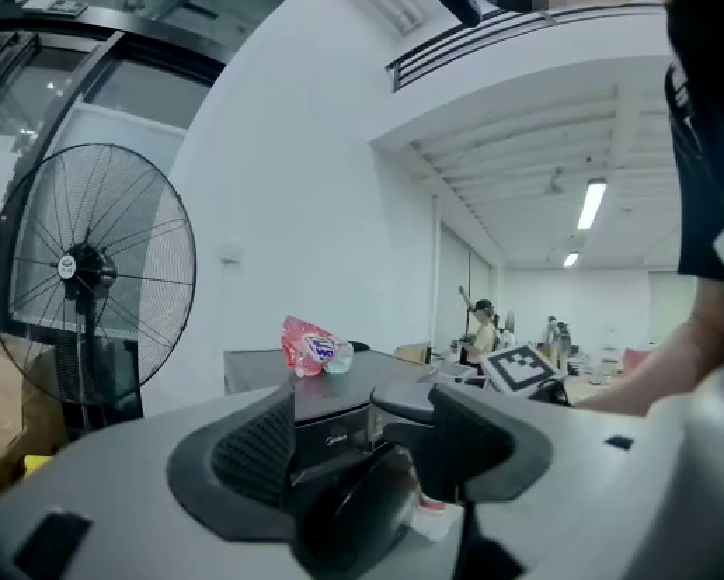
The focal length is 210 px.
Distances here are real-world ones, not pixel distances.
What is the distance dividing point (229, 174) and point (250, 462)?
121.9 centimetres

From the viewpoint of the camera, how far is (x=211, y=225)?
2.783 ft

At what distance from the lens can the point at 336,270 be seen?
137.1 centimetres

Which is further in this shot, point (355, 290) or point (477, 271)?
point (477, 271)

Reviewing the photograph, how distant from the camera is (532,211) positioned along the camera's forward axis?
2451mm

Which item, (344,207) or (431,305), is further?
(431,305)

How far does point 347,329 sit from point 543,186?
9.096ft

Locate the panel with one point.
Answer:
(357,510)

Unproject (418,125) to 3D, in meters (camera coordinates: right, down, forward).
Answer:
(0.431, -1.249, 1.321)

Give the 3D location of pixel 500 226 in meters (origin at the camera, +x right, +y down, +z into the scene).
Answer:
(2.375, -1.071, 3.145)

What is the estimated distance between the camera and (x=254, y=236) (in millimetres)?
1002

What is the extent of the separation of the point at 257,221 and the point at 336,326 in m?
0.797

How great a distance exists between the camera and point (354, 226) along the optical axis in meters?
1.472

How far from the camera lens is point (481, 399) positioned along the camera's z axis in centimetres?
6.7

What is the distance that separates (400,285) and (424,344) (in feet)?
2.395

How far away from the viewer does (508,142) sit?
1497 mm

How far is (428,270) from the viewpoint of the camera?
226.4 centimetres

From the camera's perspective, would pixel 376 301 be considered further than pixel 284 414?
Yes
